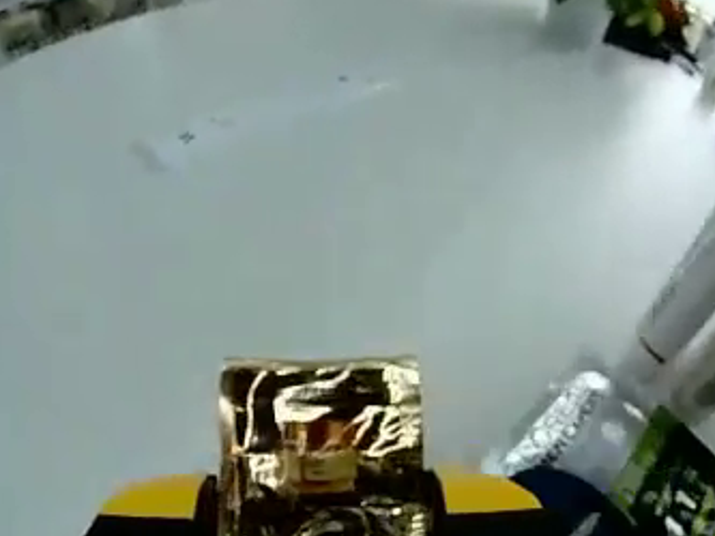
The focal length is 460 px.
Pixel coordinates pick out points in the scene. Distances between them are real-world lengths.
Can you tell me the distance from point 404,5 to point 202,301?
2.657ft

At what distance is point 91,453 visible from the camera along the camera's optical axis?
0.611 feet

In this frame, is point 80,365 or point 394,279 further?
point 394,279

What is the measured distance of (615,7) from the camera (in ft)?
2.088

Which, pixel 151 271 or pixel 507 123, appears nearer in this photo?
pixel 151 271

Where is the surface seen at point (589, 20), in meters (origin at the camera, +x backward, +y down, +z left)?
(-0.732, -0.494, -0.481)

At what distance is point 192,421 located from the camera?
20.7cm

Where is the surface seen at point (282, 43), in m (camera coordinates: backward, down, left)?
(-0.588, -0.321, 0.099)

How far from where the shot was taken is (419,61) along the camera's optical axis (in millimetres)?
566

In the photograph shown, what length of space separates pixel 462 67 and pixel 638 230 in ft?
1.108

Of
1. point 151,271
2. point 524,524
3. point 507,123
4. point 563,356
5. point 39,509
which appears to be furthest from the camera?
point 507,123

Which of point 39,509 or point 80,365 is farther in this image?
point 80,365

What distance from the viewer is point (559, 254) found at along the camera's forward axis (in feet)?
1.038

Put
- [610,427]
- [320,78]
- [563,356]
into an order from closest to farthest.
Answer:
[610,427]
[563,356]
[320,78]

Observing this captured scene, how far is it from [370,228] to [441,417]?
145 millimetres

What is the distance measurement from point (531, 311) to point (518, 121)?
0.908 ft

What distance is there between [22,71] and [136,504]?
0.795 m

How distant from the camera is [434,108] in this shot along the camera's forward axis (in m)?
0.462

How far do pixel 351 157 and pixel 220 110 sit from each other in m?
0.158

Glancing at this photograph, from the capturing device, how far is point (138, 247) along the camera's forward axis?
11.32 inches

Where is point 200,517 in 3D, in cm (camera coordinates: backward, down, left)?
(-7.9, 5.1, 3.1)

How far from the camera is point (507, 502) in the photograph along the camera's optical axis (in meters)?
0.085

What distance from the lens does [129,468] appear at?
0.185 m
